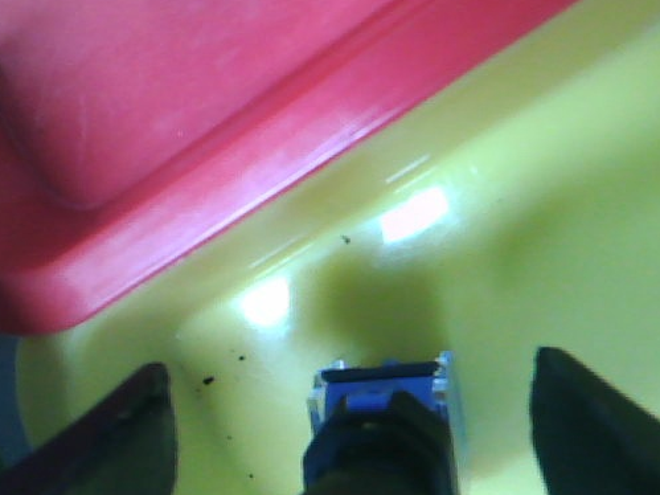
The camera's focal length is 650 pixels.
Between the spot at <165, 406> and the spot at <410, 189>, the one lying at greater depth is the spot at <410, 189>.
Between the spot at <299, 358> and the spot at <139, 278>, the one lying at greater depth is the spot at <299, 358>.
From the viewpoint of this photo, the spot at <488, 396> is 15.5 centimetres away.
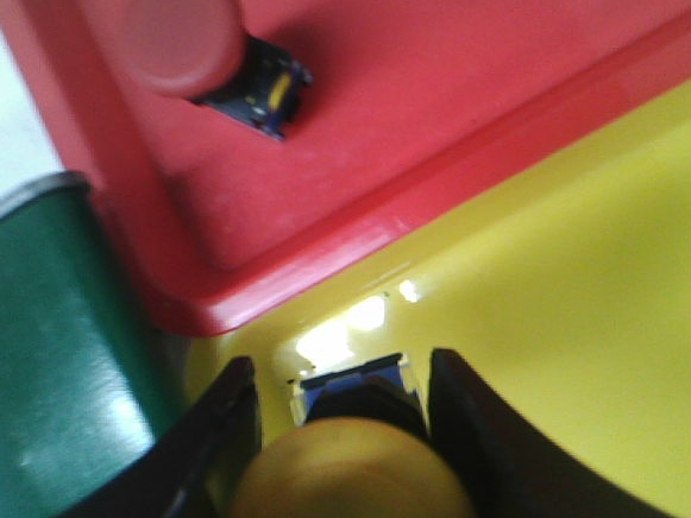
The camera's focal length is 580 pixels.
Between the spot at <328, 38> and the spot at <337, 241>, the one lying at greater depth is the spot at <328, 38>.
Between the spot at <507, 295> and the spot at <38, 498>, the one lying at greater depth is the spot at <507, 295>.
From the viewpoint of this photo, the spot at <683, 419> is 21.4 centimetres away.
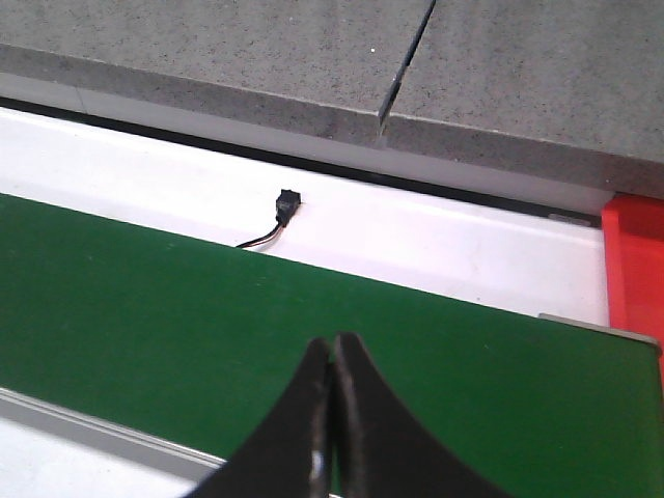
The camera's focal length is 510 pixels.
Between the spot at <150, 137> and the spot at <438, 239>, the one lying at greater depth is the spot at <150, 137>.
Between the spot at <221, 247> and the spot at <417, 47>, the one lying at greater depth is the spot at <417, 47>.
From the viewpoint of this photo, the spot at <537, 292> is 45.4 centimetres away.
